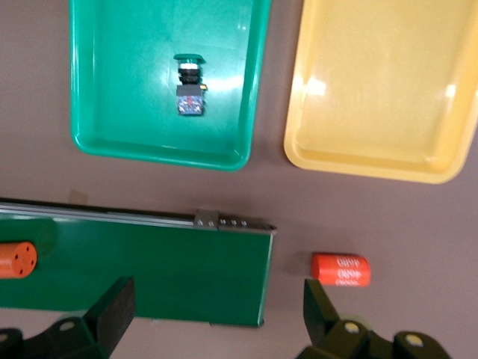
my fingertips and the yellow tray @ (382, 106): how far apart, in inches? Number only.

14.8

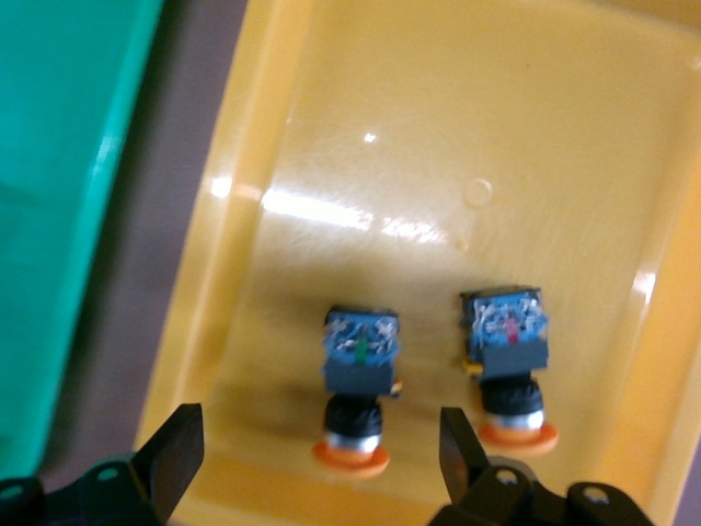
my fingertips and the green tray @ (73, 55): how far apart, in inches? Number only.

8.7

